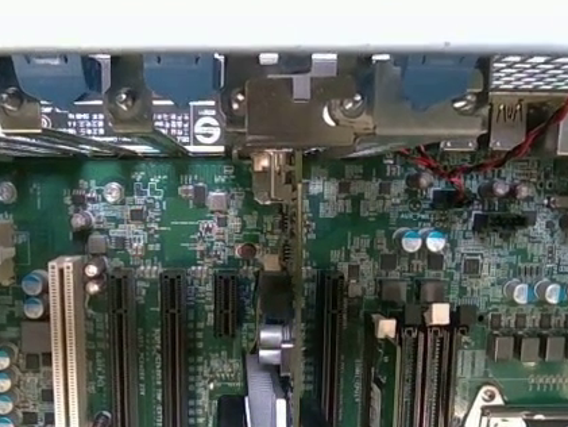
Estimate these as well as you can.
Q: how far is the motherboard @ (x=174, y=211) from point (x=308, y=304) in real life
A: They're about 6.4 centimetres apart.
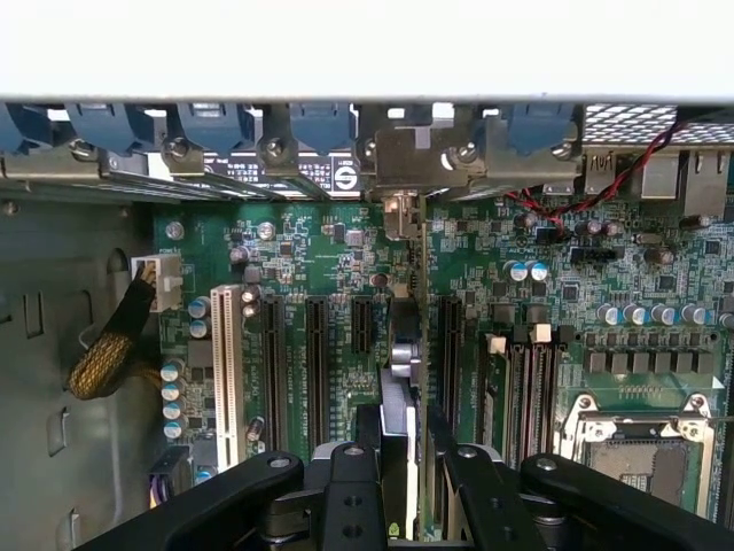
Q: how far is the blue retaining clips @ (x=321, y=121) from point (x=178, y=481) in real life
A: They're about 18.6 centimetres apart.
